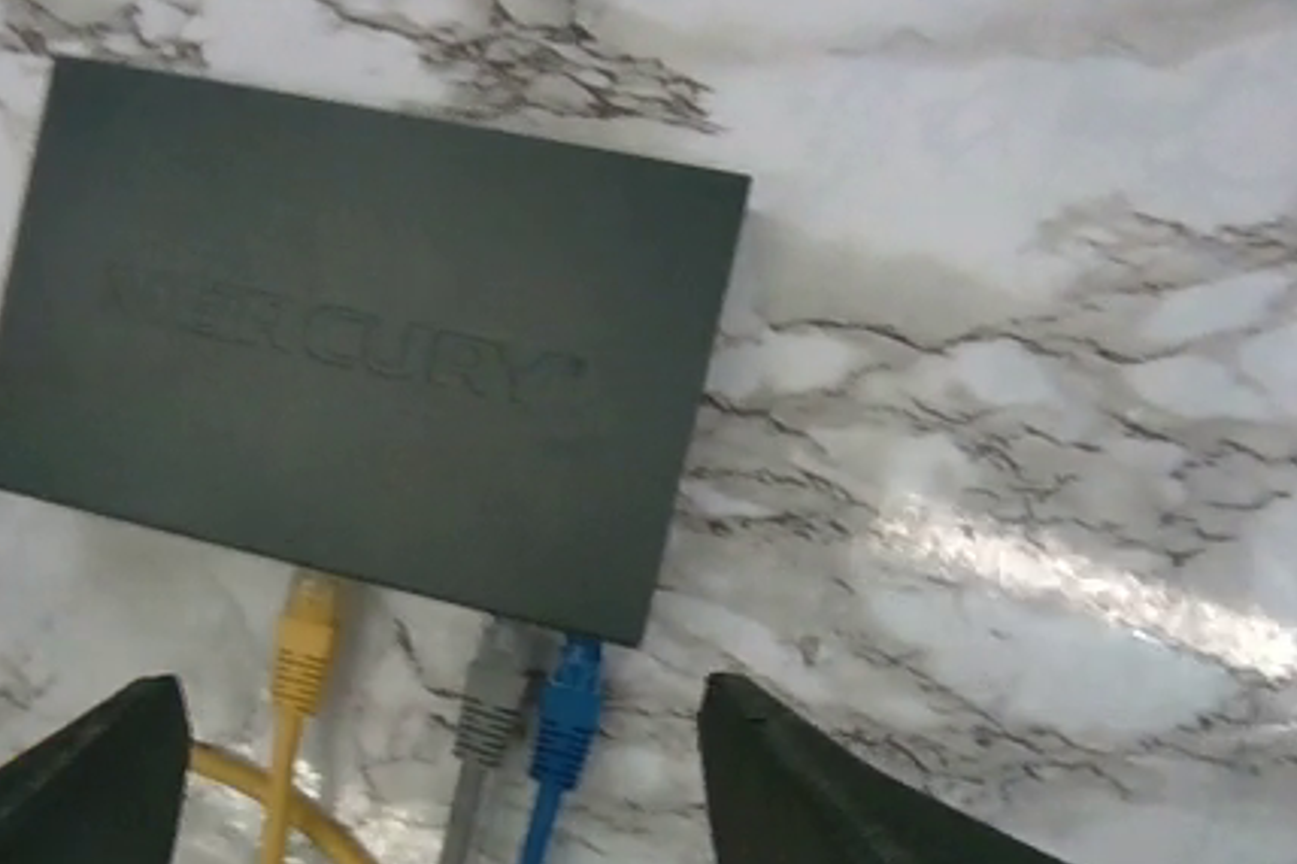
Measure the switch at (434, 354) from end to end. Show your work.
Actual size ~ 15.6 cm
Edge pixels: (12, 257), (694, 414)
Size in pixels = sqrt((694 - 12)**2 + (414 - 257)**2) = 700 px
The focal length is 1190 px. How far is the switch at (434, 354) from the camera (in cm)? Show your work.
Distance = focal length * actual size / size in pixels = 1190 * 15.6 / 700 = 26.5 cm
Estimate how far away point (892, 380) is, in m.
0.259
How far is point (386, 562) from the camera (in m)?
0.253
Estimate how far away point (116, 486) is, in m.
0.263
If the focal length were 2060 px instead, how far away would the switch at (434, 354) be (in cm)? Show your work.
Distance = focal length * actual size / size in pixels = 2060 * 15.6 / 700 = 45.9 cm
